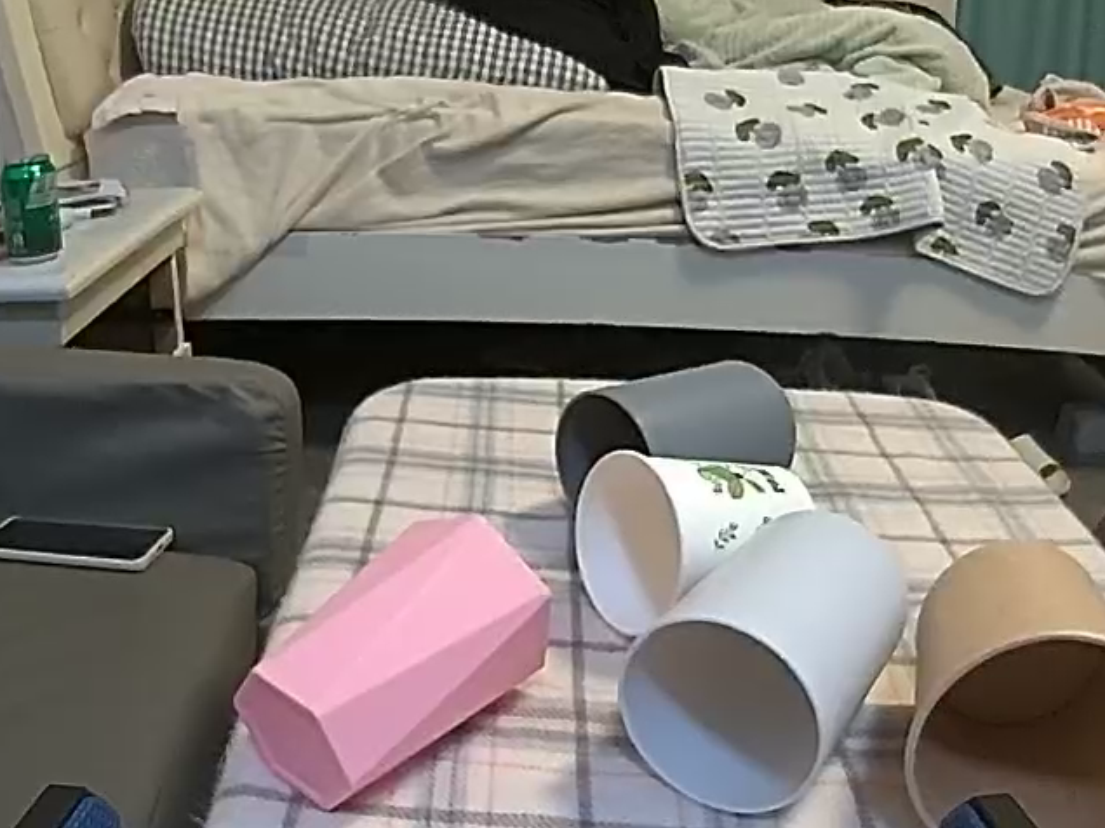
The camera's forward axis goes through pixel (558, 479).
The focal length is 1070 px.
Where is the phone located with respect to the camera? Answer as x, y, z in mm, with axes x right, y down, z forward.
Answer:
(-429, 25, 859)
